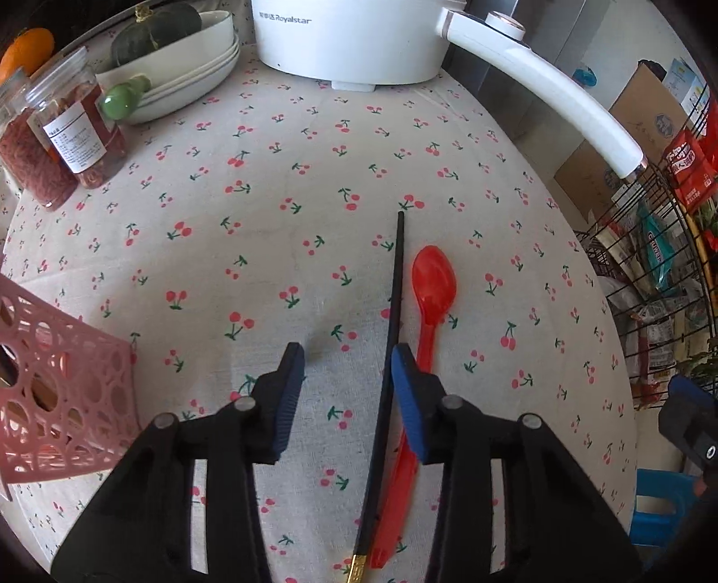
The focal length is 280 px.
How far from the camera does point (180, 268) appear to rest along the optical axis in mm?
138

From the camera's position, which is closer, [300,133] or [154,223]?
[154,223]

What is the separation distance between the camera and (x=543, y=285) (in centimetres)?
15.9

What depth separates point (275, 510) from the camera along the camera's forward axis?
3.75 inches

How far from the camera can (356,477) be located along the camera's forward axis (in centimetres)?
10.7

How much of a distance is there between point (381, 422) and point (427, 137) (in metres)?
0.211

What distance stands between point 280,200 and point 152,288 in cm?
9.4

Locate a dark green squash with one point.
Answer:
[152,32]

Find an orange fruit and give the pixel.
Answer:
(27, 49)

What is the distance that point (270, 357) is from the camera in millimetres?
127

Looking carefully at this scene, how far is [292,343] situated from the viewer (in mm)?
118

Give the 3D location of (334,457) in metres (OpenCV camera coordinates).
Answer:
(-0.006, 0.082, 0.110)

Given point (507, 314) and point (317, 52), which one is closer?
point (507, 314)

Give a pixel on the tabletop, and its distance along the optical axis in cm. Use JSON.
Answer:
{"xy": [269, 233], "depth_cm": 15.2}

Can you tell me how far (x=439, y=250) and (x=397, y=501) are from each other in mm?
141

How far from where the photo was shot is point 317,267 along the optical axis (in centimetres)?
14.8

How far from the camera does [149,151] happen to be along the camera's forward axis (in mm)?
169

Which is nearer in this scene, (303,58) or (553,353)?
(553,353)

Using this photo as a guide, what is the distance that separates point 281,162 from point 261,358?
0.423ft

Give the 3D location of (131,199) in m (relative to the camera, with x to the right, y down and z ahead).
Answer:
(-0.158, -0.060, 0.151)

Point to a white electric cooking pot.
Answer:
(350, 40)
